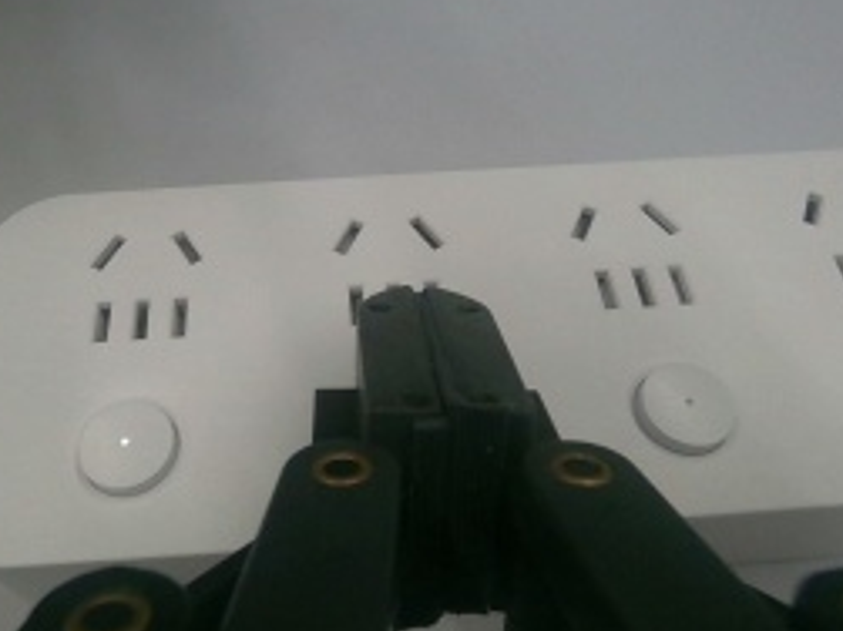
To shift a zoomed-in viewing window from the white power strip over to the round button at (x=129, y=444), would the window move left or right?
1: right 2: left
2: left
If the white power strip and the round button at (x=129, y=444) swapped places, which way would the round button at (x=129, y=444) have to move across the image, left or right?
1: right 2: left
1: right
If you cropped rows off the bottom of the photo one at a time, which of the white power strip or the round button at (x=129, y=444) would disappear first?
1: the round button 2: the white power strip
1: the round button
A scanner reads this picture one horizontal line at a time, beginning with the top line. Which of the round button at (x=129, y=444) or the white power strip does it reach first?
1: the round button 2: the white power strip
2: the white power strip
